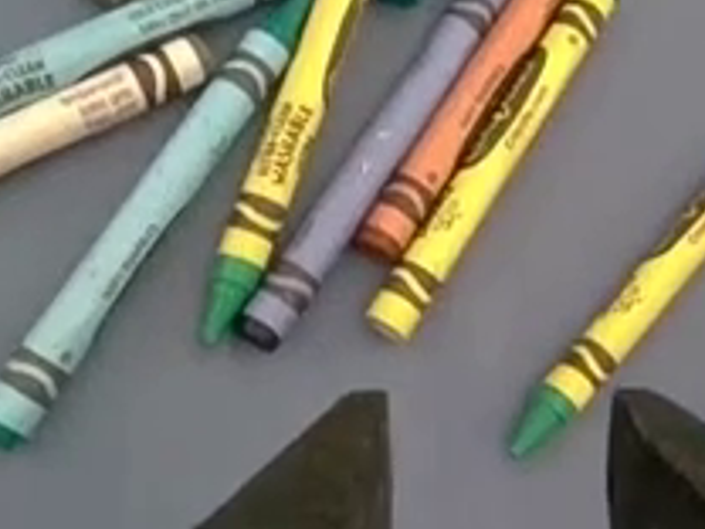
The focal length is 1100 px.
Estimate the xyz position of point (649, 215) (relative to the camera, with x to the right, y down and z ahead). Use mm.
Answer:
(57, -9, 210)

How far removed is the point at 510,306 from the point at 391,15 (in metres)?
0.057

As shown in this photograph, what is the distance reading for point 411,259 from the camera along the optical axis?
0.191 m

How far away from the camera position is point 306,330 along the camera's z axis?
0.628 feet

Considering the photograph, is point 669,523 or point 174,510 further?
point 174,510

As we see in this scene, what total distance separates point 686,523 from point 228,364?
11.4 cm

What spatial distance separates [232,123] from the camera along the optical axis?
0.611 feet

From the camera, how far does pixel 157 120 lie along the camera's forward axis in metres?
0.189

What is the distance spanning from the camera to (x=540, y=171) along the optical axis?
205mm

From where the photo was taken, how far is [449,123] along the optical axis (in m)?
0.195

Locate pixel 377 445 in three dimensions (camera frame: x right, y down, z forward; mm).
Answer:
(2, 15, 93)

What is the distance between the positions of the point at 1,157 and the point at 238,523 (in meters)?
0.116

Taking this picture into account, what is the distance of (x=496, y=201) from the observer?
20.3 cm

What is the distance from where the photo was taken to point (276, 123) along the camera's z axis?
18.8 centimetres

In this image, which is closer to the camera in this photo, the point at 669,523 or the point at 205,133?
the point at 669,523

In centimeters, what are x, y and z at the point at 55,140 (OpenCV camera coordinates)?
(-4.7, -2.0, 18.0)

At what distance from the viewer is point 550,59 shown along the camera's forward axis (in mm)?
201

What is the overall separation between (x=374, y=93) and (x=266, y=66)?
0.84 inches

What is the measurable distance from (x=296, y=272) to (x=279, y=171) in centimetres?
1.7
